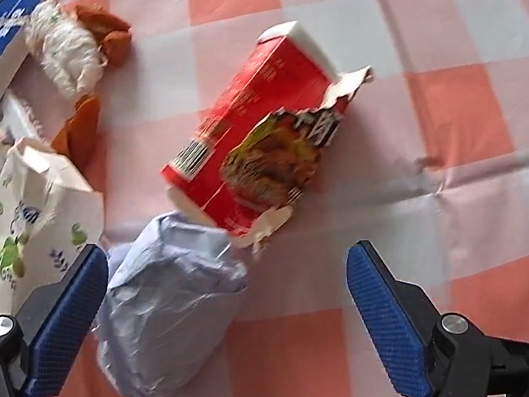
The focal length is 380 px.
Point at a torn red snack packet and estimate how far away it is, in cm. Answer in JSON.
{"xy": [253, 154], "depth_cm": 13.9}
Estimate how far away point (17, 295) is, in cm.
14.0
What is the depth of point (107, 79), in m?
0.219
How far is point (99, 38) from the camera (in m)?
0.211
